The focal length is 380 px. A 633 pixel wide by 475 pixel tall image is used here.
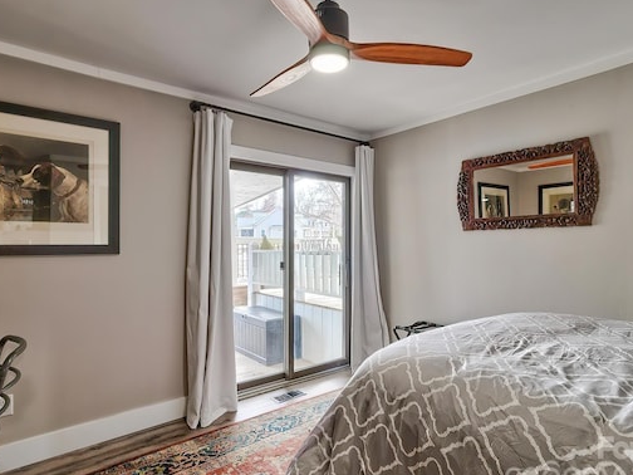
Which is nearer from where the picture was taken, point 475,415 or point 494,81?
point 475,415

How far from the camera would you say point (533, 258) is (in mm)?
2831

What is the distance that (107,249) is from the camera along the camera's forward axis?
101 inches

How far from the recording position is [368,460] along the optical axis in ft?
4.76

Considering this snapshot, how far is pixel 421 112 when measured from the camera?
3447 millimetres

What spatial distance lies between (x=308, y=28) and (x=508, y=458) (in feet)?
5.50

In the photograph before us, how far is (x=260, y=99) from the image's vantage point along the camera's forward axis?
3.17 meters

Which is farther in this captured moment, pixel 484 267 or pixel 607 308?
pixel 484 267

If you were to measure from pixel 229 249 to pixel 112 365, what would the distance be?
1103 millimetres

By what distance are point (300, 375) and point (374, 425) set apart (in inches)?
89.3

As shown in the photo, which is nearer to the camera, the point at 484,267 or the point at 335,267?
the point at 484,267

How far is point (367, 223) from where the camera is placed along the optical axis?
12.7 feet

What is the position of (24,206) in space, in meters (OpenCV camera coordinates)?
(-1.72, -0.18, 2.29)

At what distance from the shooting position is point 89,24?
6.77ft

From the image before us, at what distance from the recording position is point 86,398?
97.5 inches

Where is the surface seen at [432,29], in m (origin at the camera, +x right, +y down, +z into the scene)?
(0.65, -1.16, 2.13)

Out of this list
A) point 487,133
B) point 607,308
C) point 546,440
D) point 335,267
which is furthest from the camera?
point 335,267

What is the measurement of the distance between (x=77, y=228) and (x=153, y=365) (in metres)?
1.08

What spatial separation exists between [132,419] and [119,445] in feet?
0.64

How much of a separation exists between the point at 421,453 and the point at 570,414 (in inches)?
19.4

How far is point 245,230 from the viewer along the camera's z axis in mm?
3411

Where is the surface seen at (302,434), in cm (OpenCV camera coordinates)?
(-9, 129, 250)

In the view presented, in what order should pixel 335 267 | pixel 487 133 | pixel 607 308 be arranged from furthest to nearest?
pixel 335 267, pixel 487 133, pixel 607 308
